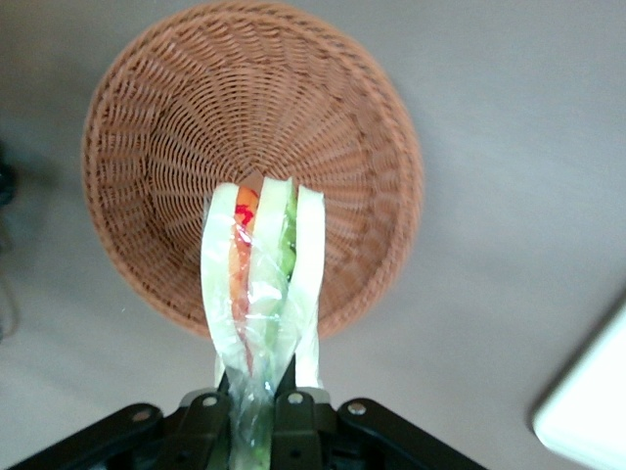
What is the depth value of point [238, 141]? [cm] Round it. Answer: 35 cm
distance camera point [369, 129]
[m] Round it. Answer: 0.32 m
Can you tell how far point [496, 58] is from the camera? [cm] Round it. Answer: 32 cm
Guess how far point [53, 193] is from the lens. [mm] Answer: 399 mm
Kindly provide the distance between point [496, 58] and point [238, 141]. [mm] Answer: 233 mm
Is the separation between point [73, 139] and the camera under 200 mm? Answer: nope
